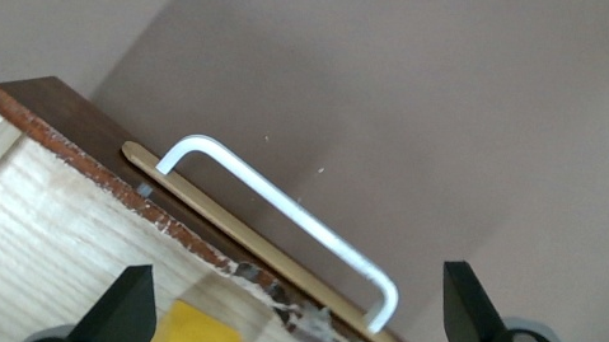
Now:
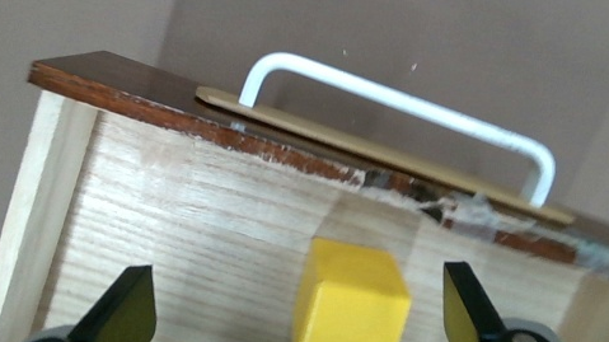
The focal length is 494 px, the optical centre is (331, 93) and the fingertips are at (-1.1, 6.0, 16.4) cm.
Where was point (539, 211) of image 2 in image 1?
[372, 338]
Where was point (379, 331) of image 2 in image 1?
out of view
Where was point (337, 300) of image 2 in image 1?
out of view
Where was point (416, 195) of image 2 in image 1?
[274, 294]
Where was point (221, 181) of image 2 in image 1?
[114, 224]
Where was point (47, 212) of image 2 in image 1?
out of view
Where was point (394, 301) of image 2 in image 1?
out of view
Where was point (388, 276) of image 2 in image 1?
out of view
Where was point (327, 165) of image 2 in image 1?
[208, 250]
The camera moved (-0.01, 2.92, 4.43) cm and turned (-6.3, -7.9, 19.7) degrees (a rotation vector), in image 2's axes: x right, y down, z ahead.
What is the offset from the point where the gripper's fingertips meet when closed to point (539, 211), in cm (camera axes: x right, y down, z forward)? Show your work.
Same point in image 1: (372, 338)
Lens distortion: small
Corrected for the turn = (372, 338) rotated by (6.3, 7.9, -19.7) degrees = (508, 242)
Parallax in x = 508 - 539 = -31 px
Pixels from centre = 508 - 331 = 177 px
Depth = (focal length * move right - pixels from centre * move ahead) / parallax = (494 * (-0.01) - 177 * 4.43) / (-31) = (-4.94 - 784.11) / (-31) = -789.05 / (-31) = 25.5 cm
Right of the camera: about 10.9 cm
Down from the camera: about 6.2 cm
From the fingertips = (right, down, depth) - fingertips = (10.9, 6.2, 25.5) - (-1.1, 6.0, 16.4) = (12.0, 0.2, 9.1) cm
Between the fingers? no
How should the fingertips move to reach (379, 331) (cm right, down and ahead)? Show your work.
Same point in image 1: out of view, so can't triangulate
Depth: about 24.1 cm
Right of the camera = (x - centre x) * depth / focal length = (379 - 331) * 24.1 / 494 = 2.3 cm
Down from the camera = (y - centre y) * depth / focal length = (331 - 93) * 24.1 / 494 = 11.6 cm
From the fingertips = (right, down, depth) - fingertips = (2.3, 11.6, 24.1) - (-1.1, 6.0, 16.4) = (3.4, 5.6, 7.7) cm
Between the fingers? no
